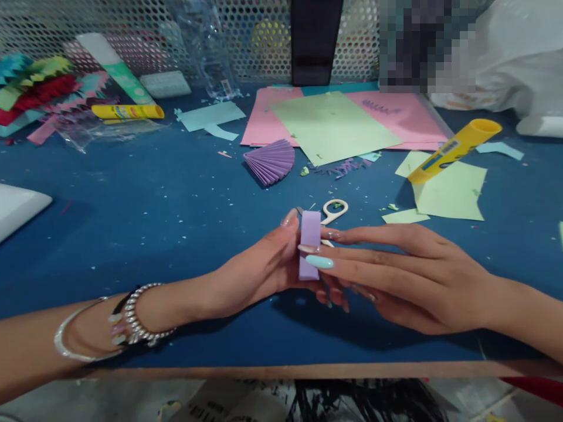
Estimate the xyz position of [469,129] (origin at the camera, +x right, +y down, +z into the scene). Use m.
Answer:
(0.166, -0.095, 0.149)

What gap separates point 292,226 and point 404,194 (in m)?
0.183

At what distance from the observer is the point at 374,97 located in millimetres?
331

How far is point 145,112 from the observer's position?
32.2cm

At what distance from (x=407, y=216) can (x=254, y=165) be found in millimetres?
211

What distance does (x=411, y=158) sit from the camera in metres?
0.256

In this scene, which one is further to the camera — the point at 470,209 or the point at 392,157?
the point at 392,157

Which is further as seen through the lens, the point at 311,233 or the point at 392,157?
the point at 392,157

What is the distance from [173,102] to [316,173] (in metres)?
0.344

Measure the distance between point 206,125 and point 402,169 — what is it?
324mm

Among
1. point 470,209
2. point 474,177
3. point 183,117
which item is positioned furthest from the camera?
point 183,117

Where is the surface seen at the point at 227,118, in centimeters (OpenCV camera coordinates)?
(-9.3, -21.4, 32.8)

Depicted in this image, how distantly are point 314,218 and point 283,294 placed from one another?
10.5 centimetres

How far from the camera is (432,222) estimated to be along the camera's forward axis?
7.98 inches

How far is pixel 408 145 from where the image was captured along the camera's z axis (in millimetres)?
265

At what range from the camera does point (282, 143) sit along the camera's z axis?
0.265 metres

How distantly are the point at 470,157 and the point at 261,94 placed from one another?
38.9cm

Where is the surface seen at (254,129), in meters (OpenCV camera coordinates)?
(-0.042, -0.177, 0.305)

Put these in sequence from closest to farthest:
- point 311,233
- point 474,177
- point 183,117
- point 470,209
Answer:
1. point 311,233
2. point 470,209
3. point 474,177
4. point 183,117

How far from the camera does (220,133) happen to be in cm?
30.6

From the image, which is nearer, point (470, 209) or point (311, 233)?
point (311, 233)

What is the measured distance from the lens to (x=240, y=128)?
0.313 meters

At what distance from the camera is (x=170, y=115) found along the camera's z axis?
0.341 metres
